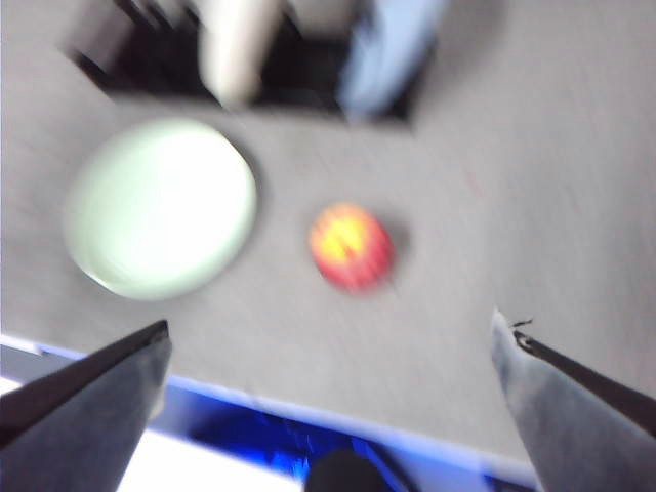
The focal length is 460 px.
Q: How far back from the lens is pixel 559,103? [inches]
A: It's 18.5 in away.
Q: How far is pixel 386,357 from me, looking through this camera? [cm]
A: I'd estimate 41.6 cm.
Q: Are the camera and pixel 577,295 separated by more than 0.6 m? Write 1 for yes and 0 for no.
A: 0
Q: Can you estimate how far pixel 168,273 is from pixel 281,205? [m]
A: About 0.137 m.
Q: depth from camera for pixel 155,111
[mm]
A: Its depth is about 568 mm.
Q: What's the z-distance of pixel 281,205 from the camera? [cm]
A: Roughly 49.0 cm from the viewpoint.
